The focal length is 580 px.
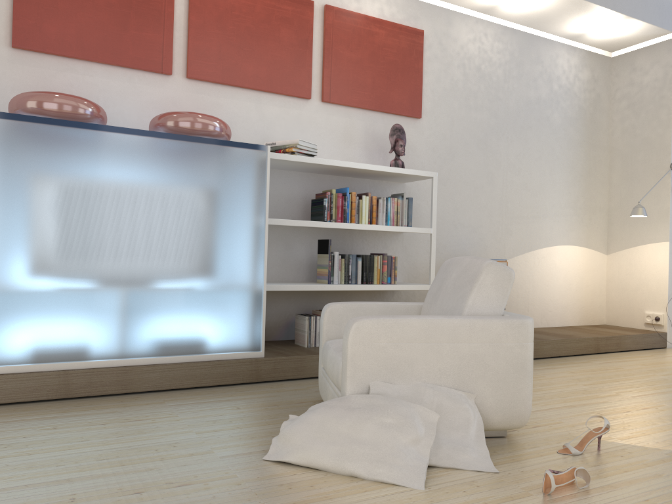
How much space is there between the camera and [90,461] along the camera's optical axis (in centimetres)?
231

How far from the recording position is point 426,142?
5.31 meters

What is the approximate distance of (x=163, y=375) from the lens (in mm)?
3482

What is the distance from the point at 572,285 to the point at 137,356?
4700mm

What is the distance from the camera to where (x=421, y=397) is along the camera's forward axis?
251 cm

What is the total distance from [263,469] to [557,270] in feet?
15.6

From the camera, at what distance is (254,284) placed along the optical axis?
3.79 meters

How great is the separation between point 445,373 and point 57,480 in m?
1.60

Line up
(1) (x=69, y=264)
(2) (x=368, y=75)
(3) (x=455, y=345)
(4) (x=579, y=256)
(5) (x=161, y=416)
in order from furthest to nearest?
(4) (x=579, y=256)
(2) (x=368, y=75)
(1) (x=69, y=264)
(5) (x=161, y=416)
(3) (x=455, y=345)

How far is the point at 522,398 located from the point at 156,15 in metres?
3.47

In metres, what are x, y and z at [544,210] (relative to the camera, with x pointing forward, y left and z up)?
(6.07, -2.17, 0.43)

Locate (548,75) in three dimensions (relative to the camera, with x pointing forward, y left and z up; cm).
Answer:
(608, -222, 184)

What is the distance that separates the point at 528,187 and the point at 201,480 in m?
4.78

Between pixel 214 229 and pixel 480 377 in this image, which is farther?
pixel 214 229

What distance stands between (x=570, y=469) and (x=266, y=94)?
344 cm

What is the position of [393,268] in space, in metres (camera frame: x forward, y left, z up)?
(4.67, -0.46, -0.13)

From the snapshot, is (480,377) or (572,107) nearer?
(480,377)

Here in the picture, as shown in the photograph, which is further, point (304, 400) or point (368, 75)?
point (368, 75)

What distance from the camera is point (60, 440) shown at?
8.37ft

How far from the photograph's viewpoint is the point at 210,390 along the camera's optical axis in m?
3.55

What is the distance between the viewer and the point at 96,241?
3.32m

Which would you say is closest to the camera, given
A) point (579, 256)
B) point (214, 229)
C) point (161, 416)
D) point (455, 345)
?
point (455, 345)

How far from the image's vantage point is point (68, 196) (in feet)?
10.7
